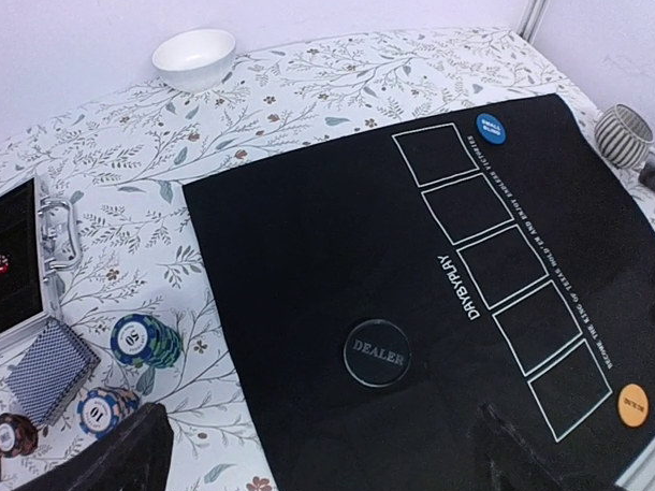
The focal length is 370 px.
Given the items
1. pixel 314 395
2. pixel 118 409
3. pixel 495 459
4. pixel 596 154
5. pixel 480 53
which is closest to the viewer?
pixel 495 459

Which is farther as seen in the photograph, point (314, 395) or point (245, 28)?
point (245, 28)

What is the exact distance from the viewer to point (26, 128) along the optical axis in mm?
439

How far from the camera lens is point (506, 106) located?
1.585 ft

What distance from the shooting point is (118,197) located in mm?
381

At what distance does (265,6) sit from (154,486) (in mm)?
588

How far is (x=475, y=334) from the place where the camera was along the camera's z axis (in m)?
0.323

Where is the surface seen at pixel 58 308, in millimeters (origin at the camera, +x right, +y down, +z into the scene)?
(-277, 66, 304)

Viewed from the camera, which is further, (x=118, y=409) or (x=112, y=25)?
(x=112, y=25)

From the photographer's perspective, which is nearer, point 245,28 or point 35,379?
point 35,379

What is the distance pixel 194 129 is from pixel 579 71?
0.774m

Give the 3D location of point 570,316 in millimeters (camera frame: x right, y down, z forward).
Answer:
(265, 77, 334)

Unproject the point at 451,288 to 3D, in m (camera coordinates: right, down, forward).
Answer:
(0.122, 0.042, 0.345)

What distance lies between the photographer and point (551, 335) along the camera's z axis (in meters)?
0.323

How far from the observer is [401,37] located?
0.584m

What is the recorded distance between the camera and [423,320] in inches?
12.93

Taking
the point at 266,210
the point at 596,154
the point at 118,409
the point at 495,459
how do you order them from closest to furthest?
the point at 495,459 < the point at 118,409 < the point at 266,210 < the point at 596,154

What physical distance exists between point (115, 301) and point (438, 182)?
0.373 m

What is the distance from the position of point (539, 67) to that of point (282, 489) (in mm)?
795

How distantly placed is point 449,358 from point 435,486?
0.117 metres

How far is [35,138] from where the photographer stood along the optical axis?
0.430 m

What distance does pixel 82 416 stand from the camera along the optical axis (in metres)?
0.222

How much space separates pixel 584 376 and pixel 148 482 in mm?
395
